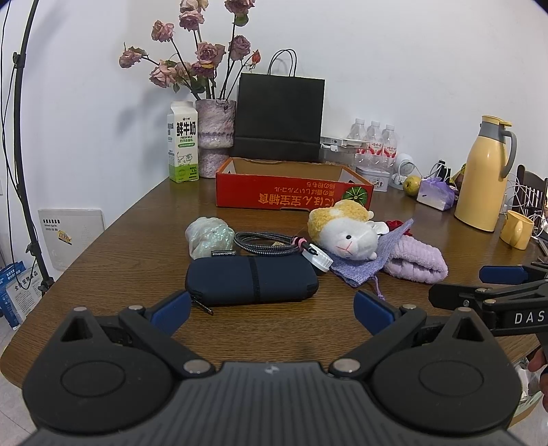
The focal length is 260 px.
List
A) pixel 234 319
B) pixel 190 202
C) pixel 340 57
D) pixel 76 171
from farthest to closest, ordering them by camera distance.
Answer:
pixel 76 171 → pixel 340 57 → pixel 190 202 → pixel 234 319

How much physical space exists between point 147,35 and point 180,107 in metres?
0.389

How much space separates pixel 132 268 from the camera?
29.3cm

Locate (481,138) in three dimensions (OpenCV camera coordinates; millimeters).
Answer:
(567, -247, 489)

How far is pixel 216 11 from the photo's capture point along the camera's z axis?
0.620 m

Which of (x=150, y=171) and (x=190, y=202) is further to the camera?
(x=150, y=171)

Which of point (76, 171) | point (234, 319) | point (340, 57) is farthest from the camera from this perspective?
point (76, 171)

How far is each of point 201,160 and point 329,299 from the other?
0.611 meters

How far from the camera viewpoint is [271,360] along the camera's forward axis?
0.635 feet

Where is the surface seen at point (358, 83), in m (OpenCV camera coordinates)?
(0.301, -0.507, 0.757)

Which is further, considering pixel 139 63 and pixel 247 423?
pixel 139 63

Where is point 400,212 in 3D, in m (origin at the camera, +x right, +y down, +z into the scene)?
(0.323, -0.042, 0.591)

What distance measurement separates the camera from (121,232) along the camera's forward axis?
0.385 meters

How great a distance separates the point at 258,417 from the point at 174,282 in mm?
264

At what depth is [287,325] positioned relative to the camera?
9.21 inches

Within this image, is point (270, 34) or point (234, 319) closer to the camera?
point (234, 319)

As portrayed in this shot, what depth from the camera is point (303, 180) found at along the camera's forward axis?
495 millimetres

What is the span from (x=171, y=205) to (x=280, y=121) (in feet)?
1.315

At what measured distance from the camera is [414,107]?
31.16 inches

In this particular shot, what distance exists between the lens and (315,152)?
0.736 meters

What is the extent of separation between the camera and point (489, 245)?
17.41 inches

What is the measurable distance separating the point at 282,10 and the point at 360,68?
0.345 m

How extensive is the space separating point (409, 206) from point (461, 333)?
663 mm
